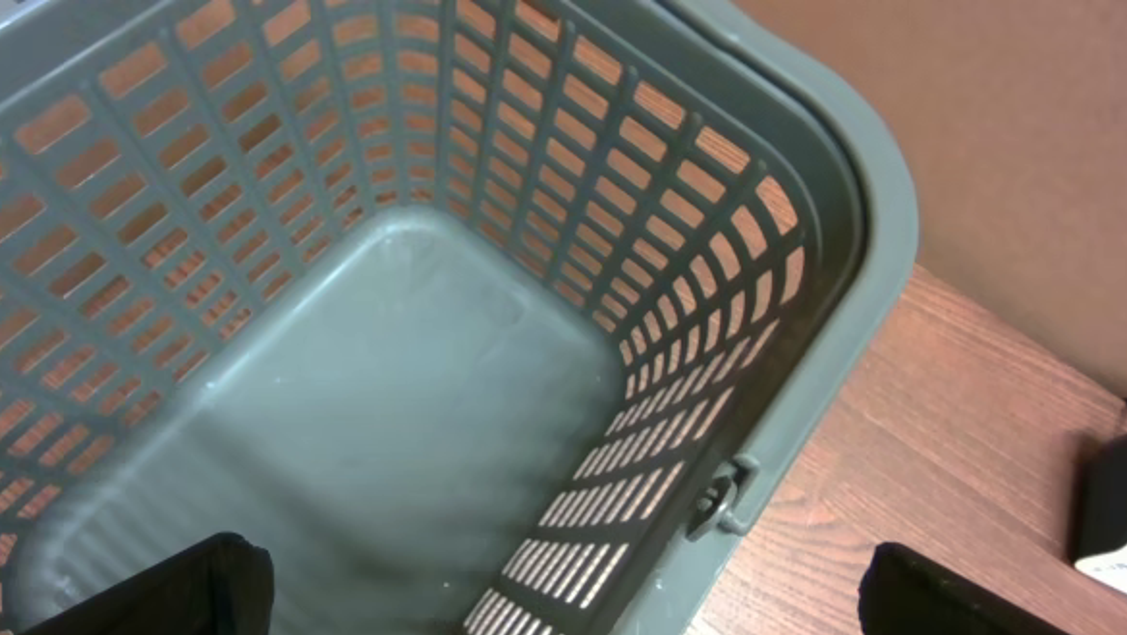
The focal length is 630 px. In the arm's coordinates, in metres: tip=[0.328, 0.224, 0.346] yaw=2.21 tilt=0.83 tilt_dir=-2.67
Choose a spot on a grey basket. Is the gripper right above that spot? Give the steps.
Grey basket: at (263, 358)
Where the gripper would land: (465, 580)
Offset right in the image ~ -0.146 m
Offset up in the image ~ 0.141 m
Image right, in the arm's axes = (cos(yaw), sin(yaw)) = (cos(2.21), sin(2.21)) = (-0.597, 0.803)
Image up, in the arm's axes = (-sin(yaw), cos(yaw)) = (-0.803, -0.597)
Move = offset right * image right + offset up * image up = -0.146 * (-0.597, 0.803) + 0.141 * (-0.803, -0.597) = (-0.026, -0.201) m
Goal = tip + move = (0.328, 0.224) + (-0.026, -0.201) = (0.302, 0.023) m
Distance to move = sqrt((-0.026)**2 + (-0.201)**2) = 0.203 m
Lined up (within 0.02 m)? 0.203 >= 0.02, so no
